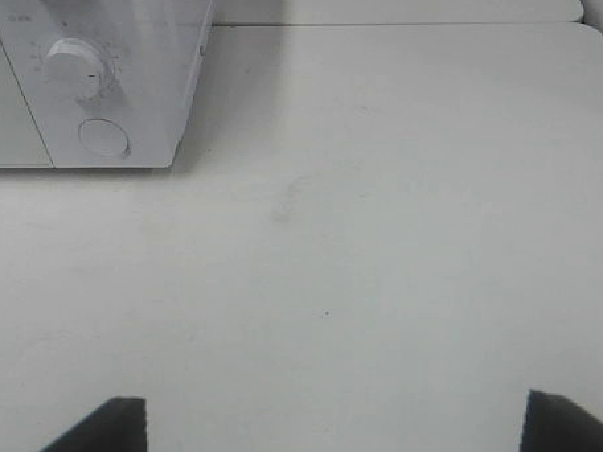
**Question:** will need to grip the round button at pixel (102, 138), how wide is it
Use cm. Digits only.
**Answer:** 3.6

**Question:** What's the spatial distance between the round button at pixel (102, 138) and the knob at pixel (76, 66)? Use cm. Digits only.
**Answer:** 7.1

